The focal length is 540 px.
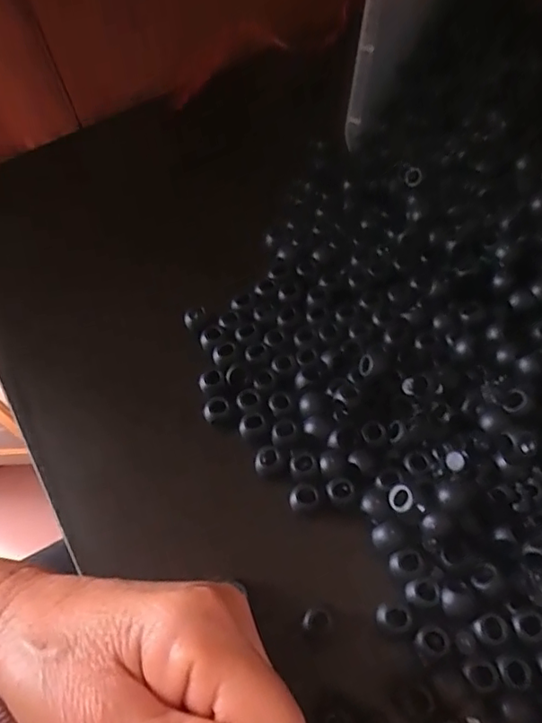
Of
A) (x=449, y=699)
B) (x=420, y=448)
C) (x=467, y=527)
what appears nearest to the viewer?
(x=449, y=699)

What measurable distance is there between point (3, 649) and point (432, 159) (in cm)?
32.3

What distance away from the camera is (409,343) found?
11.48 inches

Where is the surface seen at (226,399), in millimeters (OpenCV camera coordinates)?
(-23, 19, 277)

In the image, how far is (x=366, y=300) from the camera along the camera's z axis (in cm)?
30.8

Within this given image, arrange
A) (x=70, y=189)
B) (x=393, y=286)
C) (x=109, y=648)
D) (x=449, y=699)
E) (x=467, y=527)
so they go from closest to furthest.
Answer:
(x=109, y=648)
(x=449, y=699)
(x=467, y=527)
(x=393, y=286)
(x=70, y=189)

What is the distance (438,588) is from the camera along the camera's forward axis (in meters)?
0.226

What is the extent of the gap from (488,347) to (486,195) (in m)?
0.094

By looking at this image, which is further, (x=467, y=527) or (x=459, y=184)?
(x=459, y=184)

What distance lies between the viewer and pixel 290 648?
22.9cm

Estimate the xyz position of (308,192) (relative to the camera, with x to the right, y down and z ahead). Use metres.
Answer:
(0.025, -0.112, 0.361)

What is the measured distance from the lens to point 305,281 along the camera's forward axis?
1.037 feet

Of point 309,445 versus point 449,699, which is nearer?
point 449,699

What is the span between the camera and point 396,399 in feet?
0.897

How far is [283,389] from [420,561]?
0.103 meters

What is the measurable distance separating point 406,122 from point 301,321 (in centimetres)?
15.3

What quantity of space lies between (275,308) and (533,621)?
0.191 metres

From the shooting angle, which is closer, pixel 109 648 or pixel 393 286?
pixel 109 648

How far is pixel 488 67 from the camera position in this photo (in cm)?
34.3

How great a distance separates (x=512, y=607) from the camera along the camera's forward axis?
0.224m

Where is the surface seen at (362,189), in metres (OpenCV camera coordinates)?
(0.058, -0.109, 0.345)

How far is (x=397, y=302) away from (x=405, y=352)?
34mm

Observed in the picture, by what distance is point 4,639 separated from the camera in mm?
182
